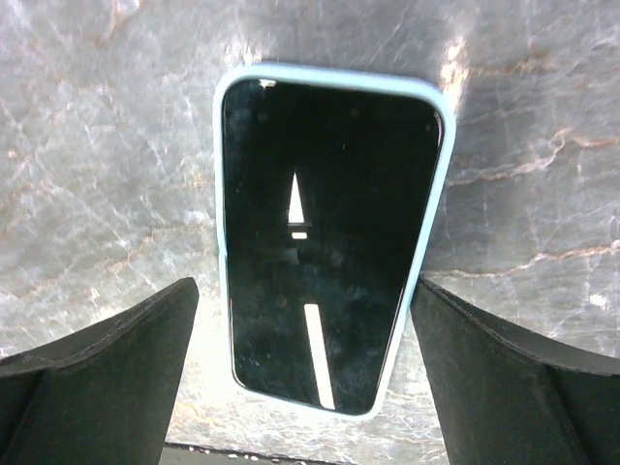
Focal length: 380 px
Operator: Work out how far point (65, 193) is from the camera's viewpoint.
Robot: Roughly 16.2 cm
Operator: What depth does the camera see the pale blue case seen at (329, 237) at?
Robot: Roughly 13.9 cm
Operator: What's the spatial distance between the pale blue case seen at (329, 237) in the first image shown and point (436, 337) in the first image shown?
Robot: Roughly 4.9 cm
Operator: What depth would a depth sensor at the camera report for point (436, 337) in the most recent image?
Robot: Roughly 12.0 cm
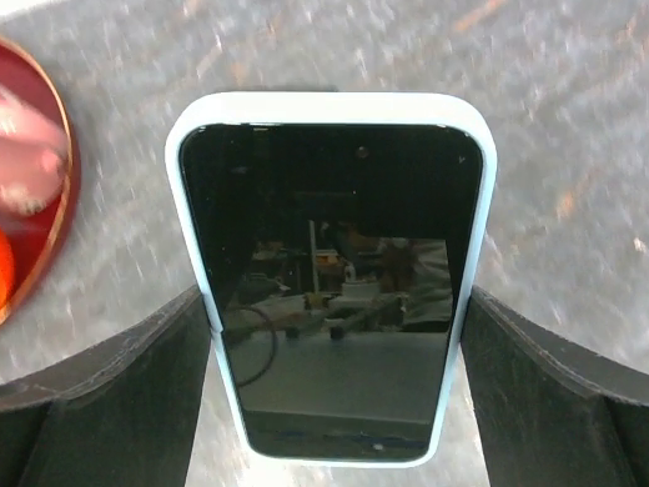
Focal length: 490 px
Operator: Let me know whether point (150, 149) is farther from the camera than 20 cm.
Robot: Yes
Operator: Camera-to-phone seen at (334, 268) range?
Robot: Roughly 13.2 cm
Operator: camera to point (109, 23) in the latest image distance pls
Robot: Roughly 44.4 cm
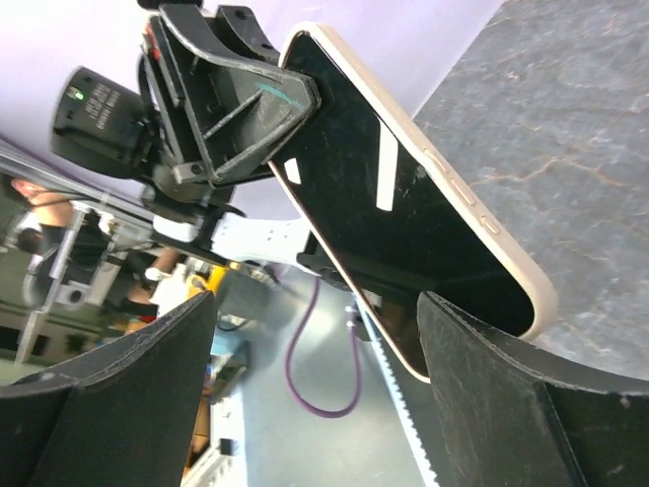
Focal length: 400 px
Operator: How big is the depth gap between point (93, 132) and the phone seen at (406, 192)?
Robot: Roughly 13.2 cm
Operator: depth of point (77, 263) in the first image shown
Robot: Roughly 18.2 cm
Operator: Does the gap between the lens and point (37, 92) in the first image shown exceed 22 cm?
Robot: No
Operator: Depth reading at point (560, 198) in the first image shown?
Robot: Roughly 12.4 cm
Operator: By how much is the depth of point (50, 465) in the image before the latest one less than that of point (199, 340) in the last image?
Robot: 5.8 cm
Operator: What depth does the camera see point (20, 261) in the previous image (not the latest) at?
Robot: Roughly 38.3 cm
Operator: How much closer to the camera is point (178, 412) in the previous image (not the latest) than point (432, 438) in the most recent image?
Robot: 27.9 cm
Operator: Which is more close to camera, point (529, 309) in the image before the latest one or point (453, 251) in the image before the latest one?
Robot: Point (453, 251) in the image before the latest one
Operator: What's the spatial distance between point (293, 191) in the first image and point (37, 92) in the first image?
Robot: Roughly 10.4 cm
